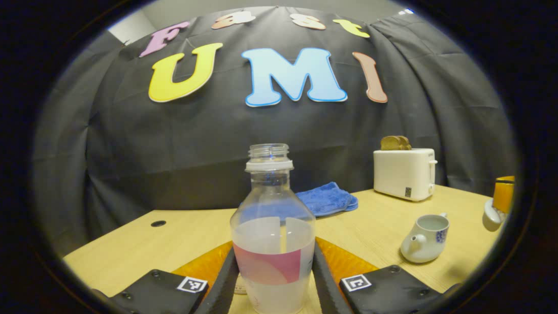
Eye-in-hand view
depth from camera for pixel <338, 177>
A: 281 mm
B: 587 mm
B: 587 mm
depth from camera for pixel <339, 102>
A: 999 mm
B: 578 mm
B: 578 mm
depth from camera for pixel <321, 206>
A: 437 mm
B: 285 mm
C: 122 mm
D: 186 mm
A: 437 mm
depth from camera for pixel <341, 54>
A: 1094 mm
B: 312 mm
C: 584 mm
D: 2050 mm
C: 584 mm
